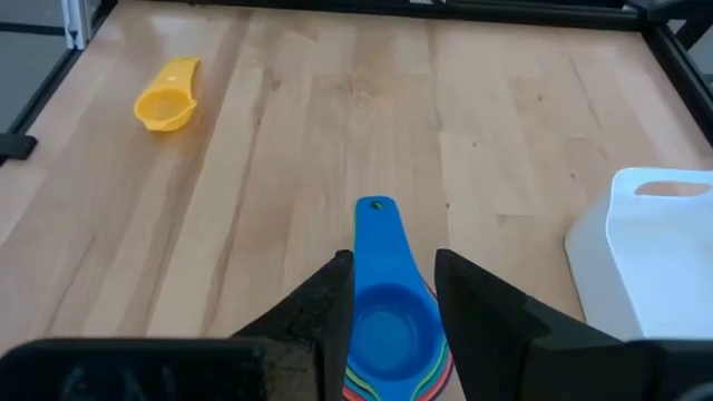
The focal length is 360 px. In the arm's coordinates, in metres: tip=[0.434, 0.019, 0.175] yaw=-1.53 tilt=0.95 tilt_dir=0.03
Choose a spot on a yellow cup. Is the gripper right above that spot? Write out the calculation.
Yellow cup: pixel (164, 106)
Spot straight below the gripper: (371, 352)
Offset right in the picture ≈ -0.204 m
Offset up in the picture ≈ 0.233 m
Picture right, in the arm's axes = (cos(yaw), sin(yaw)) = (cos(-1.53), sin(-1.53)) = (0.041, -0.999)
Picture up, in the arm's axes = (-sin(yaw), cos(yaw)) = (0.999, 0.041)
Move = offset right × picture right + offset up × picture up = -0.204 × (0.041, -0.999) + 0.233 × (0.999, 0.041) = (0.224, 0.213) m
Target = tip + move = (0.434, 0.019) + (0.224, 0.213) = (0.658, 0.232) m
Length of the move = √(0.224² + 0.213²) = 0.309 m
Lined up (within 0.02 m)? 0.309 ≥ 0.02, so no
